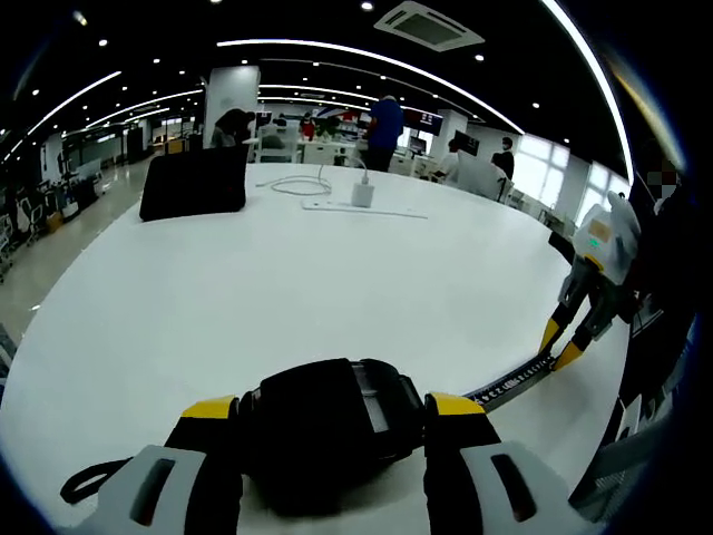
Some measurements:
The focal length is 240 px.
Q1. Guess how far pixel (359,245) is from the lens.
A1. Maybe 13.6 inches.

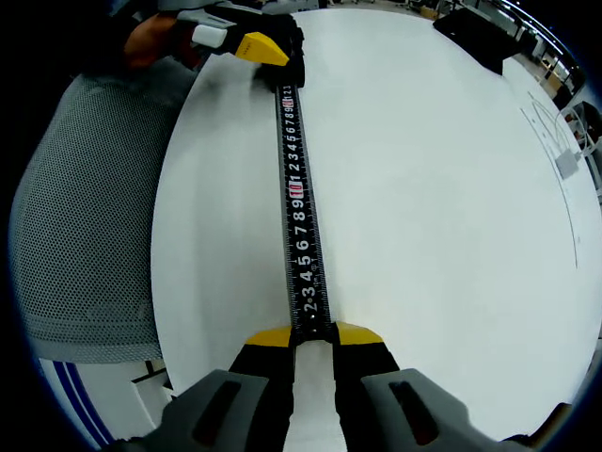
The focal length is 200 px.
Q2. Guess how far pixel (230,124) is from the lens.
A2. Maybe 7.0 inches.

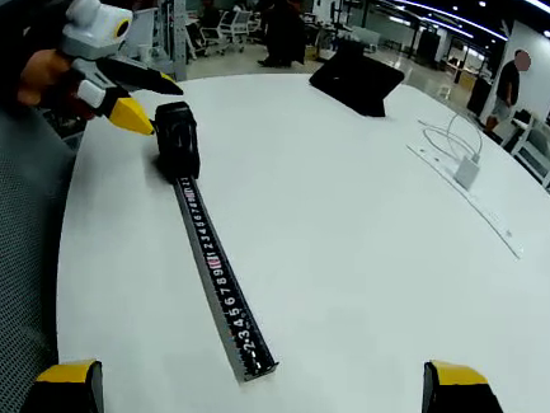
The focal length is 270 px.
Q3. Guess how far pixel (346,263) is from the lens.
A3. Maybe 10.2 inches.

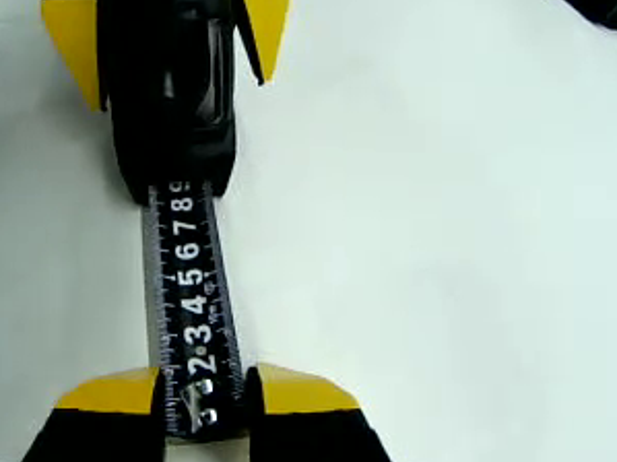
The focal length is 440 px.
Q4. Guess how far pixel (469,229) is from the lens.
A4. Maybe 7.1 inches.

